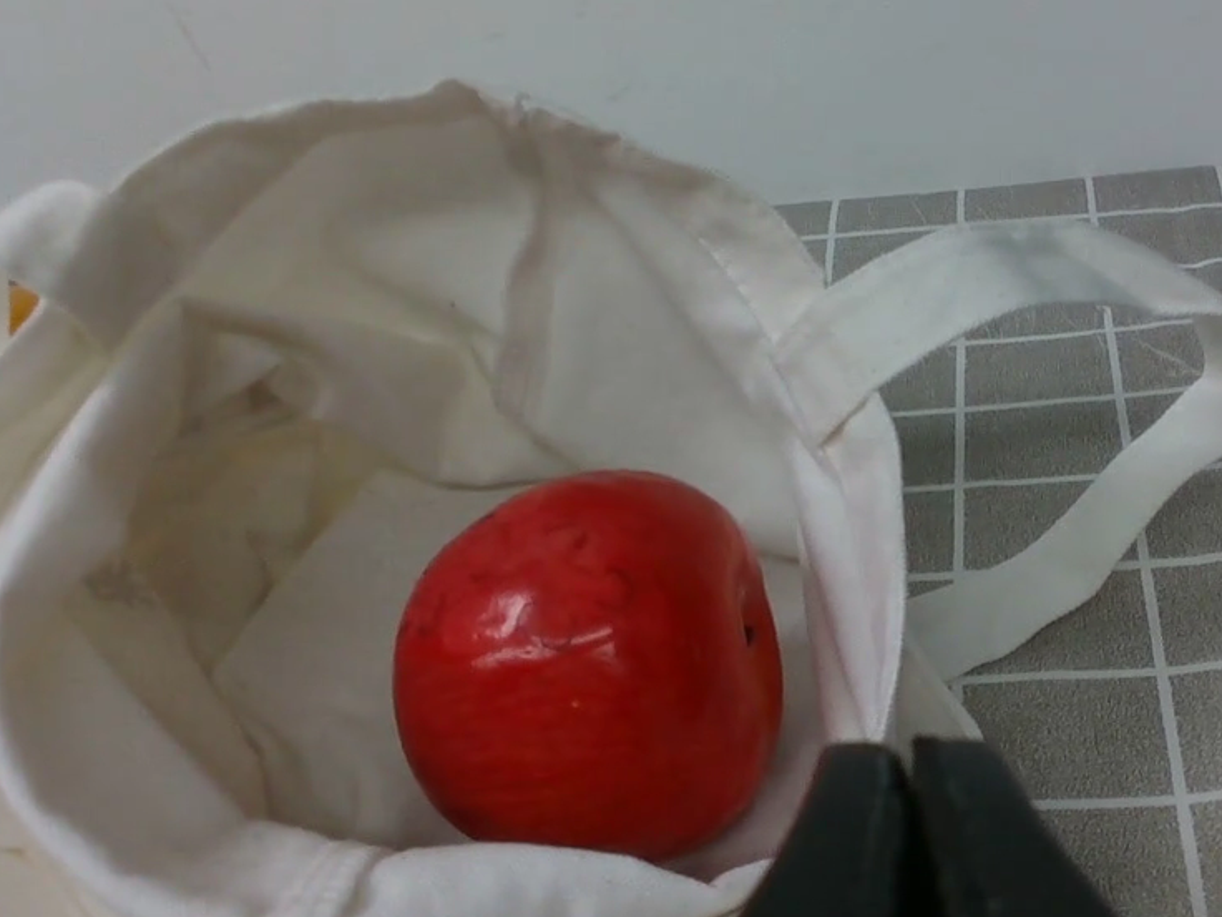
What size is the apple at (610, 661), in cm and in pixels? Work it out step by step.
True span ≈ 7.9 cm
Edges: (397, 635), (780, 683)
Apparent span = √((780 - 397)² + (683 - 635)²) = 386 px
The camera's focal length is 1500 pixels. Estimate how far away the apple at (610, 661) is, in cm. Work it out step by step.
Distance from the camera = focal length × true span / apparent span = 1500 × 7.9 / 386 = 30.7 cm
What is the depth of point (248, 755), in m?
0.321
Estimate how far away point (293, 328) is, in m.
0.356
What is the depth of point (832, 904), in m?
0.090
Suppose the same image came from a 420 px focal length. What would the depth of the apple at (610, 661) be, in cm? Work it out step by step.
Distance from the camera = focal length × true span / apparent span = 420 × 7.9 / 386 = 8.6 cm
